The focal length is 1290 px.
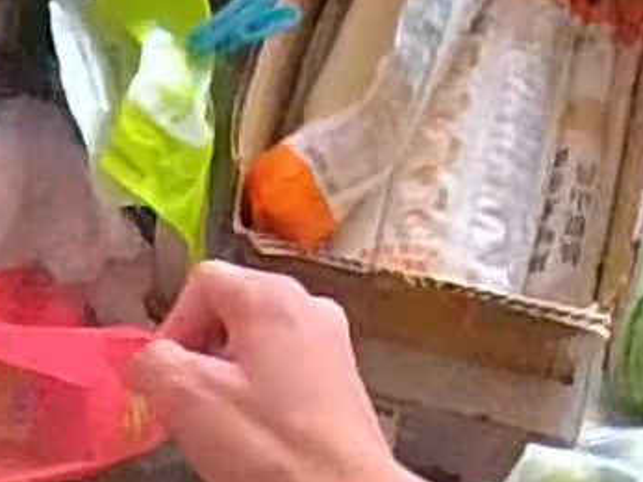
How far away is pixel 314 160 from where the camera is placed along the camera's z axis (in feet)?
2.387

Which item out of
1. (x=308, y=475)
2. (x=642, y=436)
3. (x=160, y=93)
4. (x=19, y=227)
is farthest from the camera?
(x=642, y=436)

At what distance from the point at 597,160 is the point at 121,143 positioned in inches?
12.78

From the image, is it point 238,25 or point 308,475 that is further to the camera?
point 238,25

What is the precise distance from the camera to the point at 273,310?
0.461 metres

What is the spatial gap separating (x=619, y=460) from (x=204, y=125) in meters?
0.745

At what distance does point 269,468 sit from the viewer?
1.428 feet

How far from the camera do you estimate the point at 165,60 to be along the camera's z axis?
601 millimetres

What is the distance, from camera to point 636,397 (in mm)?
1290

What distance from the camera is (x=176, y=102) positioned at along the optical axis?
1.963 feet

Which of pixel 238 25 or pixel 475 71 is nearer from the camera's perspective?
pixel 238 25

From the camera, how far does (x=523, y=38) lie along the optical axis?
0.775 metres

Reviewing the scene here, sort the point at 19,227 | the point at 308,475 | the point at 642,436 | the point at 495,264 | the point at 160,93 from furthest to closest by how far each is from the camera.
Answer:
1. the point at 642,436
2. the point at 495,264
3. the point at 19,227
4. the point at 160,93
5. the point at 308,475

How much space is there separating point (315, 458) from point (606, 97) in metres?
0.425

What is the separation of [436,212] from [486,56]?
0.345ft

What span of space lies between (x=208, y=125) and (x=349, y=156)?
142 mm

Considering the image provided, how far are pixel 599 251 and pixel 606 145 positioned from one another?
0.070 metres

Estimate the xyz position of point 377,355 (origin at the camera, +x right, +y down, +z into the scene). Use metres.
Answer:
(0.034, 0.069, 0.786)

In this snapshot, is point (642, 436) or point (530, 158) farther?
point (642, 436)

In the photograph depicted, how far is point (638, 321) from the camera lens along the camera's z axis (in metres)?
1.264

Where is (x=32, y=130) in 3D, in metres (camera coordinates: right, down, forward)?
(-0.150, -0.057, 0.669)

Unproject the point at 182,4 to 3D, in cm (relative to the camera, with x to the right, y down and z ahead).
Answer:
(-6.8, -11.6, 63.3)

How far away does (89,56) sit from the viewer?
626 millimetres
